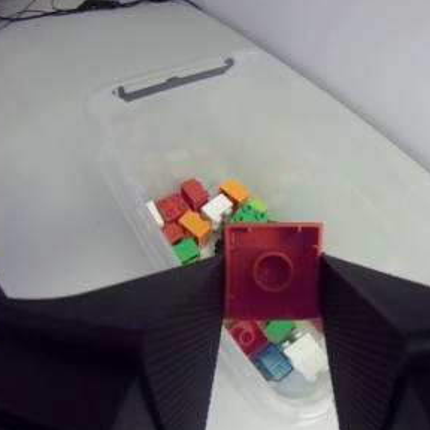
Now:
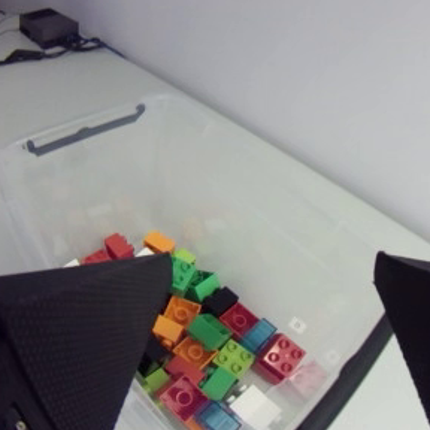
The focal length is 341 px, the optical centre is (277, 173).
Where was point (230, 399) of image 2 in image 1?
[285, 344]
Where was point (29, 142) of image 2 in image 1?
[119, 88]
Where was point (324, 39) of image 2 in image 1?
[404, 9]
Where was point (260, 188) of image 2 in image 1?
[340, 148]
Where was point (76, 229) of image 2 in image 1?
[156, 172]
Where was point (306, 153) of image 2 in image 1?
[377, 117]
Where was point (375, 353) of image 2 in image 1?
out of view
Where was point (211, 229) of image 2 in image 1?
[287, 181]
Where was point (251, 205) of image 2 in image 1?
[329, 162]
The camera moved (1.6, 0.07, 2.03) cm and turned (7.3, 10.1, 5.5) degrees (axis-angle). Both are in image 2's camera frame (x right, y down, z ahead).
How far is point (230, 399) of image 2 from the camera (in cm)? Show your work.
Match in image 1: (285, 344)
Lens distortion: too large to triangulate
Estimated depth: about 24.3 cm
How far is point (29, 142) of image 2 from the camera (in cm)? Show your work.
Match in image 1: (119, 88)
Lens distortion: too large to triangulate
Estimated depth: about 21.8 cm
